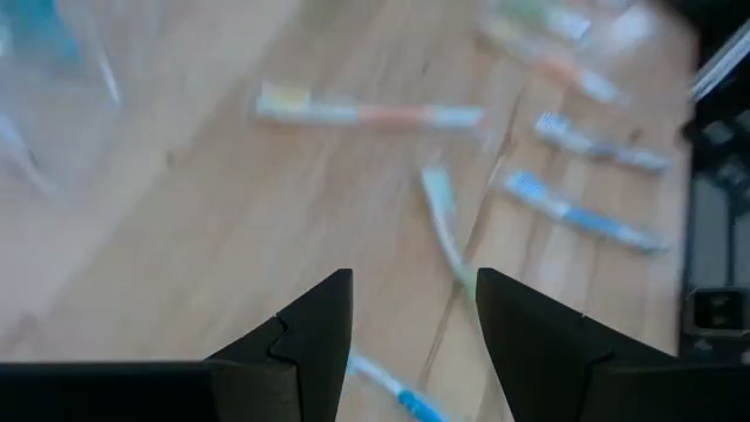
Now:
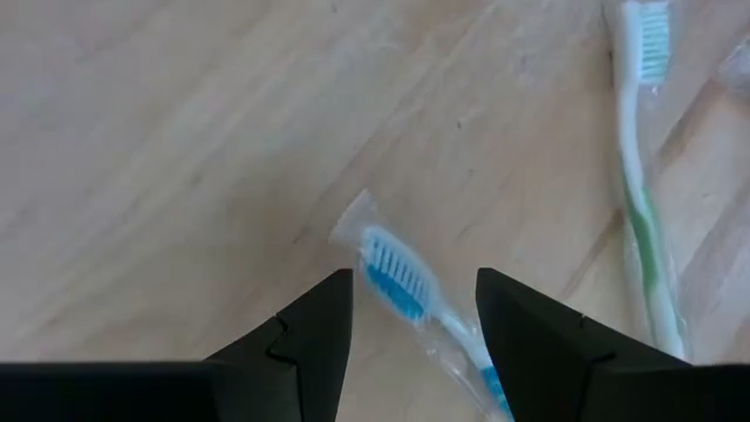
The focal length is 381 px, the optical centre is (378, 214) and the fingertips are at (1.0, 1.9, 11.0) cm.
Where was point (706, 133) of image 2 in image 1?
[492, 223]
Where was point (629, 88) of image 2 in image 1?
[436, 214]
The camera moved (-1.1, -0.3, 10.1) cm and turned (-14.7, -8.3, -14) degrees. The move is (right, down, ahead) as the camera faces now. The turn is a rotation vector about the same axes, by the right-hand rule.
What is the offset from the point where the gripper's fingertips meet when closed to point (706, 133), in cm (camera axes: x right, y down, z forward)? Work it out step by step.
In image 1: (492, 223)
Lens distortion: small
Corrected for the turn = (492, 223) rotated by (14.7, 8.3, 14) degrees = (564, 159)
Shift in x = 564 - 706 = -142 px
Pixels from centre = 564 - 378 = 186 px
Depth = (focal length × move right - pixels from centre × move ahead) / shift = (381 × (-1.1) - 186 × 10.1) / (-142) = (-419.1 - 1878.6) / (-142) = -2297.7 / (-142) = 16.2 cm
Right of the camera ≈ 14.2 cm
Down from the camera ≈ -3.5 cm
Offset = (right, down, depth) - fingertips = (14.2, -3.5, 16.2) - (1.0, 1.9, 11.0) = (13.2, -5.4, 5.2) cm
Would closing now pinch that exact spot? no
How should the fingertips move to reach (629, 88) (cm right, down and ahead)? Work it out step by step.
In image 1: (436, 214)
Lens distortion: small
Corrected for the turn = (436, 214) rotated by (14.7, 8.3, 14) degrees = (507, 135)
Shift in x = 507 - 629 = -122 px
Pixels from centre = 507 - 378 = 129 px
Depth = (focal length × move right - pixels from centre × move ahead) / shift = (381 × (-1.1) - 129 × 10.1) / (-122) = (-419.1 - 1302.9) / (-122) = -1722 / (-122) = 14.1 cm
Right of the camera ≈ 9.5 cm
Down from the camera ≈ -4.7 cm
Offset = (right, down, depth) - fingertips = (9.5, -4.7, 14.1) - (1.0, 1.9, 11.0) = (8.5, -6.6, 3.1) cm
Would closing now pinch that exact spot? no
